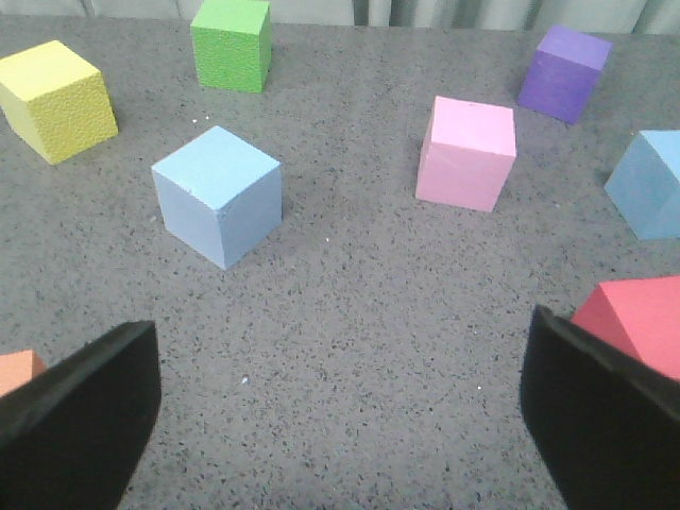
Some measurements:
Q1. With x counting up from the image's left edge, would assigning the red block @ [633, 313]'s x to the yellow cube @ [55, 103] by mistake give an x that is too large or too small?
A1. too large

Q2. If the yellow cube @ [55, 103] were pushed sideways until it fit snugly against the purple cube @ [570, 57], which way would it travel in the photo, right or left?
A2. right

